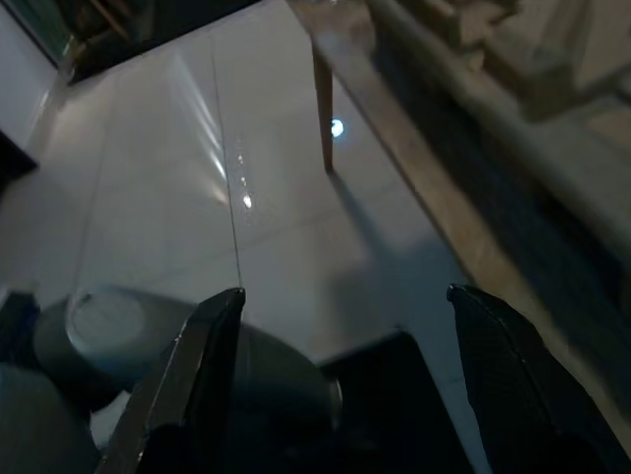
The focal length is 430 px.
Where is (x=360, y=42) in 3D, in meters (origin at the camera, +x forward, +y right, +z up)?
(0.327, 0.034, 0.148)

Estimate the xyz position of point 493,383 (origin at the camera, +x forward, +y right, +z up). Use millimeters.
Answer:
(85, 35, -29)

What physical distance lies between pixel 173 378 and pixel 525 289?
14.5 cm

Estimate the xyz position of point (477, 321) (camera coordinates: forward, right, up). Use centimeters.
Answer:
(9.2, 3.5, -1.8)

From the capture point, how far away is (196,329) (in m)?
0.082

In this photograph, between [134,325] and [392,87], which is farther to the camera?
[134,325]

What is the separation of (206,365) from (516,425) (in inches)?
2.17

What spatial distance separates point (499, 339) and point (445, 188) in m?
0.143

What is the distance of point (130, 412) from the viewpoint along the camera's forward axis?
68 millimetres

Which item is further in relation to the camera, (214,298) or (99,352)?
(99,352)

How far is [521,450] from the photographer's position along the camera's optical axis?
7.3 cm

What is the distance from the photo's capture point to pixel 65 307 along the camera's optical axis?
1.242ft

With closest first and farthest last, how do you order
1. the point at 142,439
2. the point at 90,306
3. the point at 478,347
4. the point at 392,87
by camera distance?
the point at 142,439
the point at 478,347
the point at 392,87
the point at 90,306

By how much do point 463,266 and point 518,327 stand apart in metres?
0.112

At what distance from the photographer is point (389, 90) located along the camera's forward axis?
0.913 ft

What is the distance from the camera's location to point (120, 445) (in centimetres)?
6.2

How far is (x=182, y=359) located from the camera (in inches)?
2.98

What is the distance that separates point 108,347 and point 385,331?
0.599 metres

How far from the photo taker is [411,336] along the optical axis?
851 mm

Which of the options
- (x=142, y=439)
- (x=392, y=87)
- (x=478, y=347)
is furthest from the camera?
(x=392, y=87)

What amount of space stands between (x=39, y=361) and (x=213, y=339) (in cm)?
36.7

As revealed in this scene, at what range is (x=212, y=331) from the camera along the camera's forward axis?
82 mm
